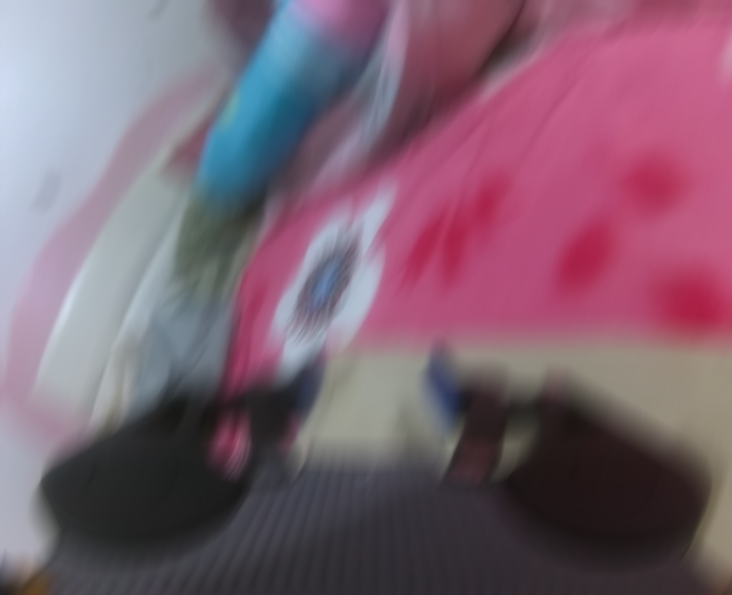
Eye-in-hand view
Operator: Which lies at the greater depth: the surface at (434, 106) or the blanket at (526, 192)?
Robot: The surface at (434, 106).
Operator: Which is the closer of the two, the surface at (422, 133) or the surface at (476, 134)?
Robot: The surface at (476, 134).
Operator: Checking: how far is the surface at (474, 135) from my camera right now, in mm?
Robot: 333mm.
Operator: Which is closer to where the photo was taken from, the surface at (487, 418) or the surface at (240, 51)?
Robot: The surface at (487, 418).
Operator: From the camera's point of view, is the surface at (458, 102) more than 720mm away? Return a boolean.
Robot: False
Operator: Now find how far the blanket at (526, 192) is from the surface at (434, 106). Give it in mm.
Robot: 227mm.
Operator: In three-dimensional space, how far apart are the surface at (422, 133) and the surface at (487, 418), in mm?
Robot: 411mm.
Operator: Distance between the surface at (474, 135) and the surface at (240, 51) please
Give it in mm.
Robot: 720mm.
